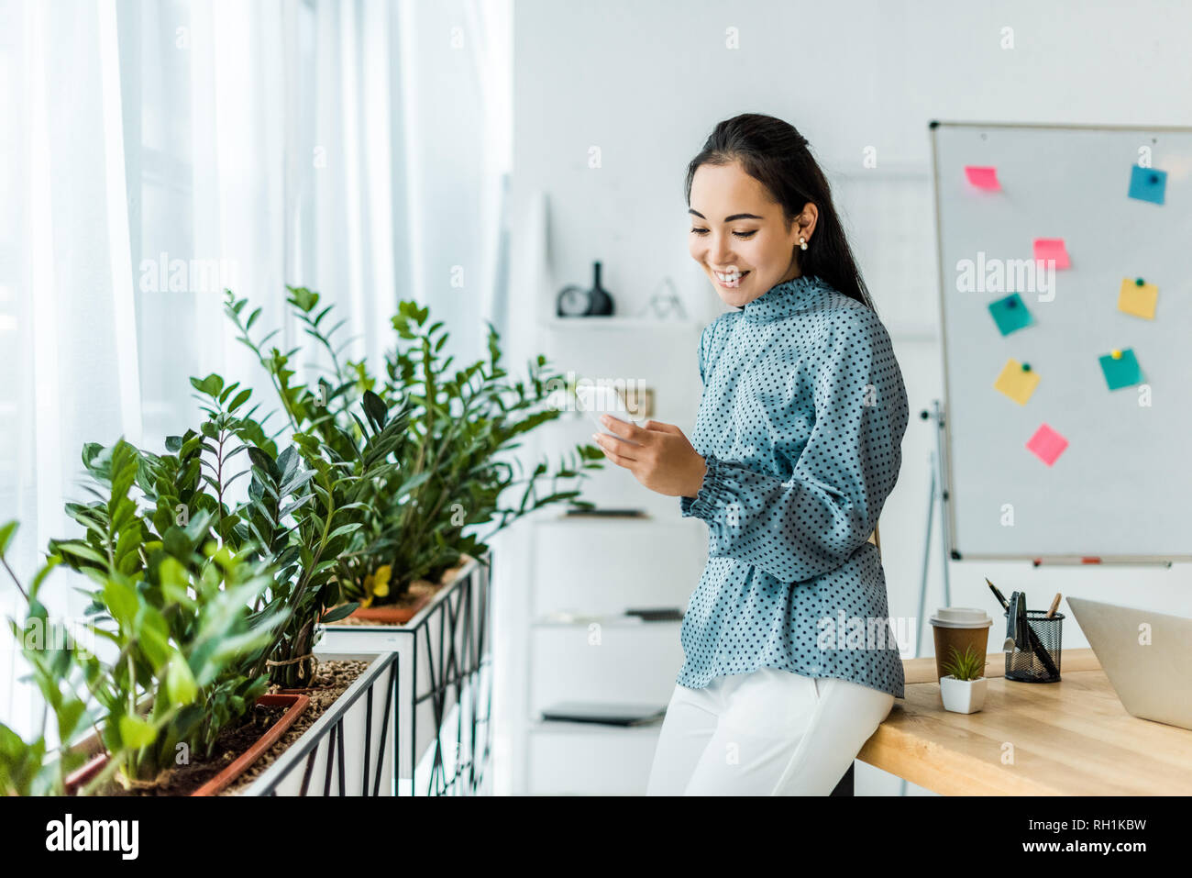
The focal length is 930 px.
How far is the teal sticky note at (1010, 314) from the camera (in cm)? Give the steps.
Edge pixels: (1002, 297), (1018, 330)
True size ≈ 9.2 cm
Apparent size = √((1018 - 1002)² + (330 - 297)²) = 37 px
Distance = focal length · true size / apparent size = 930 · 9.2 / 37 = 231.2 cm
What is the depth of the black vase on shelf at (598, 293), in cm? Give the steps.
Edge pixels: (598, 260), (590, 316)
True size ≈ 16.2 cm
Apparent size = √((598 - 590)² + (316 - 260)²) = 57 px
Distance = focal length · true size / apparent size = 930 · 16.2 / 57 = 264.3 cm
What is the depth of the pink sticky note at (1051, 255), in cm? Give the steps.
Edge pixels: (1033, 254), (1069, 254)
True size ≈ 8.9 cm
Apparent size = 1069 - 1033 = 36 px
Distance = focal length · true size / apparent size = 930 · 8.9 / 36 = 229.9 cm
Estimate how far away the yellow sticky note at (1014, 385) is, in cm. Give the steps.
Edge pixels: (1028, 364), (1007, 397)
True size ≈ 9.8 cm
Apparent size = √((1028 - 1007)² + (397 - 364)²) = 39 px
Distance = focal length · true size / apparent size = 930 · 9.8 / 39 = 233.7 cm
